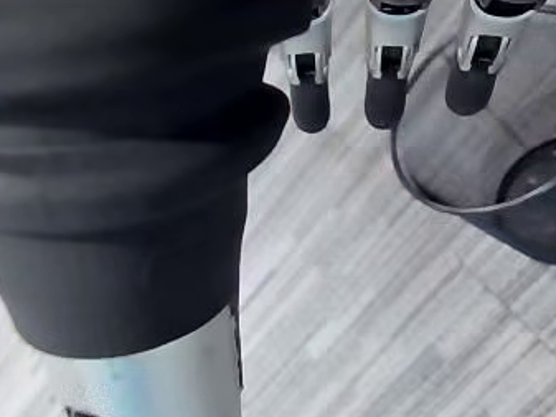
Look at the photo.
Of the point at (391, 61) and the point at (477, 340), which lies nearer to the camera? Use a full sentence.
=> Of the point at (391, 61) and the point at (477, 340), the one in front from the camera's view is the point at (391, 61).
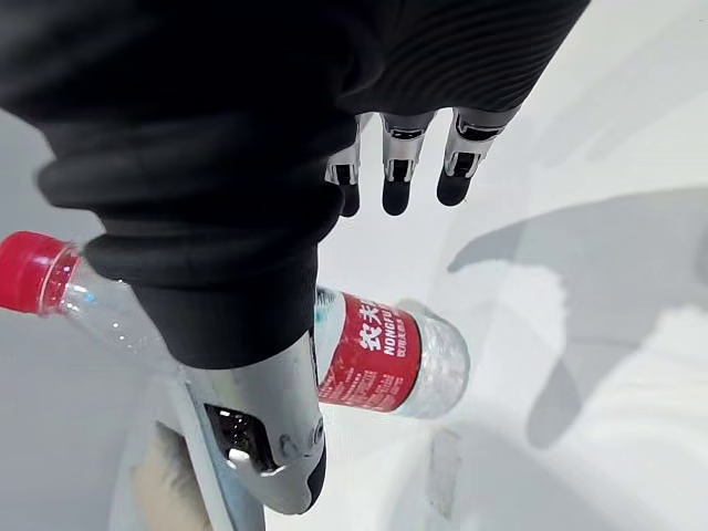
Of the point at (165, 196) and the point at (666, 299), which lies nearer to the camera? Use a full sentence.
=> Of the point at (165, 196) and the point at (666, 299), the one in front from the camera's view is the point at (165, 196).
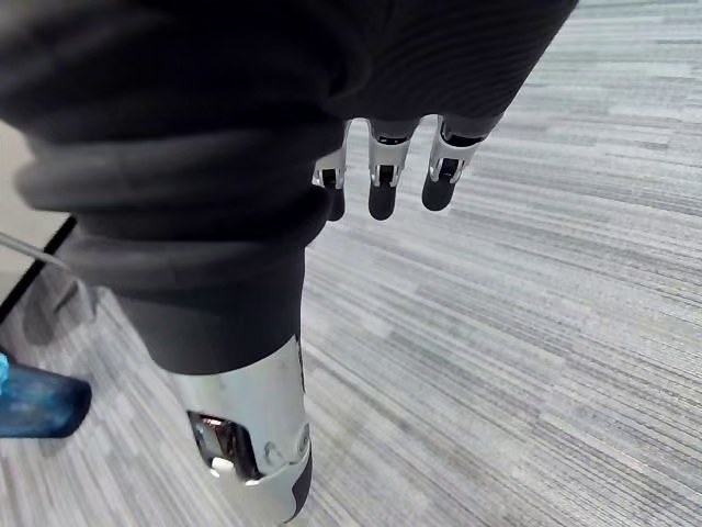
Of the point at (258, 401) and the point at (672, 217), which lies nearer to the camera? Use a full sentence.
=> Of the point at (258, 401) and the point at (672, 217), the one in front from the camera's view is the point at (258, 401).
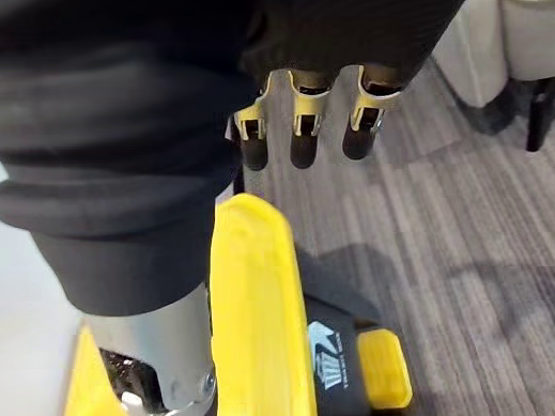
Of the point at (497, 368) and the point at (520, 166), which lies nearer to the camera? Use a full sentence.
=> Of the point at (497, 368) and the point at (520, 166), the one in front from the camera's view is the point at (497, 368).
